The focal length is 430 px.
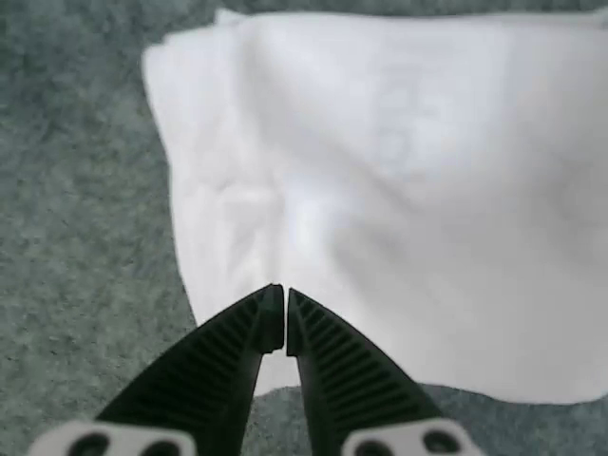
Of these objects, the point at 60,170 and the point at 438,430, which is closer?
the point at 438,430

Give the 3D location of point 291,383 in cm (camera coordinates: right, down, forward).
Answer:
(-1.0, 7.0, 19.4)

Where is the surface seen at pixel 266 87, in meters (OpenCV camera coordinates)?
(-0.015, -0.047, 0.143)

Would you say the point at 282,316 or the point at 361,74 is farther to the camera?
the point at 361,74

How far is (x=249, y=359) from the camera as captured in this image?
0.103 metres

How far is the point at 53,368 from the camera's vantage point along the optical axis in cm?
19.2

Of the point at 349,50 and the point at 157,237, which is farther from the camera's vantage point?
the point at 157,237

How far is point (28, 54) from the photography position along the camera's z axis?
142mm

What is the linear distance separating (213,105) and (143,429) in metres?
0.106

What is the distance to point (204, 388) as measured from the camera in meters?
0.089

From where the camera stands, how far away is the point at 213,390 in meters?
0.088

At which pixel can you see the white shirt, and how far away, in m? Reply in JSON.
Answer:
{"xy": [399, 191], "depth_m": 0.160}

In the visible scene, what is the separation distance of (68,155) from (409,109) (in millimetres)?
123

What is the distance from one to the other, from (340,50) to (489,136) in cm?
6.1

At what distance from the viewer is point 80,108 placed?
149 millimetres

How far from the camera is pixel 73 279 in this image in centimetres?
17.5

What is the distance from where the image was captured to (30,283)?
17.6cm

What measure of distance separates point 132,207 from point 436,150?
0.115 metres
